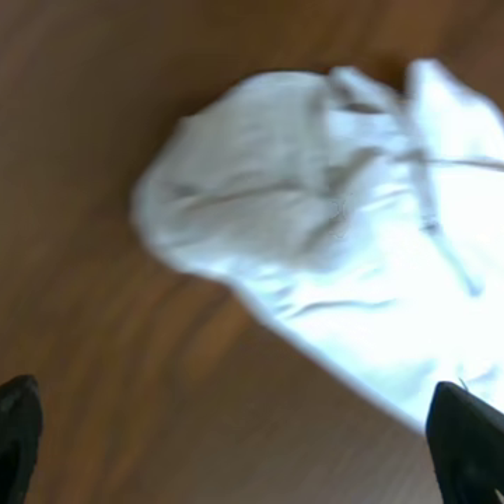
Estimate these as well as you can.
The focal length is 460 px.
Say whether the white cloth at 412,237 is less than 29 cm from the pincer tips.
yes

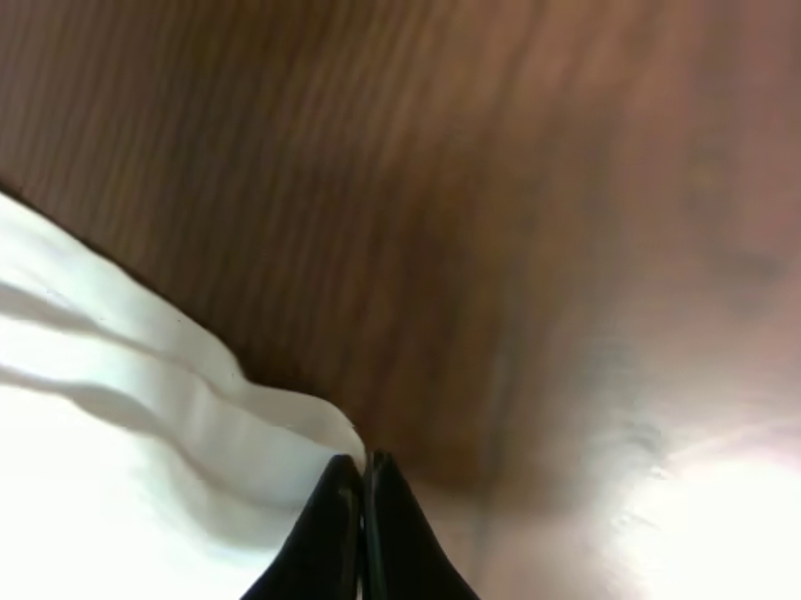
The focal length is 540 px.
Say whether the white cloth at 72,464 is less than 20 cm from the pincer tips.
yes

